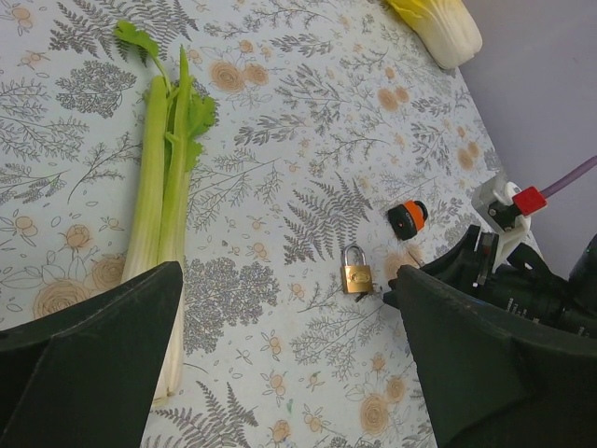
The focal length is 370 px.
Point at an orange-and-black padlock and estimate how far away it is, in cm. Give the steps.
Location: (407, 218)
Edges: (402, 203), (416, 232)
Span in the image = sqrt((416 - 402)**2 + (232 - 203)**2) = 32 px
Actual span ~ 4.2 cm
Depth = focal length * actual span / span in the image = 370 * 4.2 / 32 = 48.6 cm
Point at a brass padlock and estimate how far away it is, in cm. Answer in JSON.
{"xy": [357, 280], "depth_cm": 41.8}
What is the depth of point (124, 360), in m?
0.101
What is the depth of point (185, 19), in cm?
41.0
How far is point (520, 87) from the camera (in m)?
0.653
